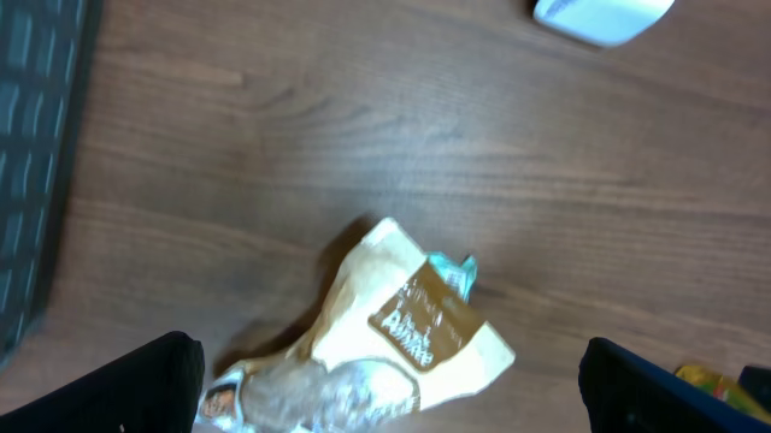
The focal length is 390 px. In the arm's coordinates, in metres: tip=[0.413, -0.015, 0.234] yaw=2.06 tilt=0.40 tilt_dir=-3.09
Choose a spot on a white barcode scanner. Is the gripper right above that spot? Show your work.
White barcode scanner: at (604, 22)
Going straight down, the gripper lands at: (337, 229)
Gap right in the image ≈ 0.214 m
Gap up in the image ≈ 0.172 m
Image right, in the arm's axes = (cos(yaw), sin(yaw)) = (cos(2.06), sin(2.06)) = (-0.470, 0.883)
Image up, in the arm's axes = (-sin(yaw), cos(yaw)) = (-0.883, -0.470)
Move = gap right × image right + gap up × image up = 0.214 × (-0.470, 0.883) + 0.172 × (-0.883, -0.470) = (-0.252, 0.108) m
Goal = tip + move = (0.413, -0.015) + (-0.252, 0.108) = (0.161, 0.093) m
Length of the move = √((-0.252)² + 0.108²) = 0.274 m
Lined up (within 0.02 m)? 0.274 ≥ 0.02, so no
